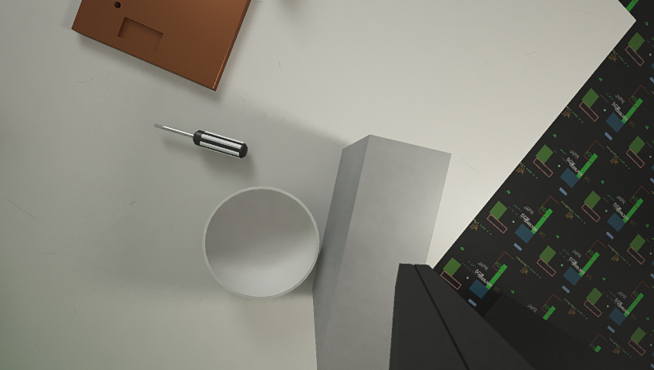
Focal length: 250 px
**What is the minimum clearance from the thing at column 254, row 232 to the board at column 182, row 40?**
Approximately 12 cm.

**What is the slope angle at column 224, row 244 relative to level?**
Approximately 48°.

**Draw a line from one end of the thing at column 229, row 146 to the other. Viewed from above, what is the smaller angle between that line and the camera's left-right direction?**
Approximately 16°.

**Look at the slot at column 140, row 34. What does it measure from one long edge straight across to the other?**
Approximately 2 cm.

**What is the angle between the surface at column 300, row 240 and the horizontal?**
Approximately 38°.

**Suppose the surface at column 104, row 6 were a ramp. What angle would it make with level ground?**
Approximately 0°.

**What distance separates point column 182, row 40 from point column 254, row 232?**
Approximately 24 cm.

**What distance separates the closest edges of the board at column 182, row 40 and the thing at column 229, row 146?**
Approximately 5 cm.

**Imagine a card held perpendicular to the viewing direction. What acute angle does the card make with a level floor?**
Approximately 6°.

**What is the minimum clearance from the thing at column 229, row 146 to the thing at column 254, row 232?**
Approximately 4 cm.

